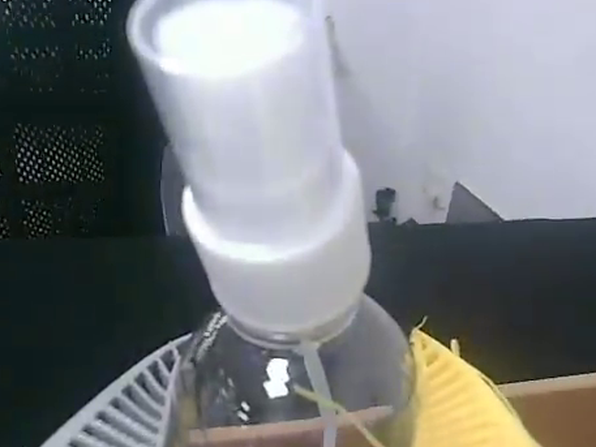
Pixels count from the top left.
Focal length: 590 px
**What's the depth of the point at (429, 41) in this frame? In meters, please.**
1.45m

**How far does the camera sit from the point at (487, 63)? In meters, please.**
1.21m

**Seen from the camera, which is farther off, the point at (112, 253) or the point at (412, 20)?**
The point at (412, 20)

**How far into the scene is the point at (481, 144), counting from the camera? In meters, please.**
1.27m

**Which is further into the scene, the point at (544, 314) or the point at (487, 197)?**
The point at (487, 197)

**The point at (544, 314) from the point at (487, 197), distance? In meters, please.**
0.97m

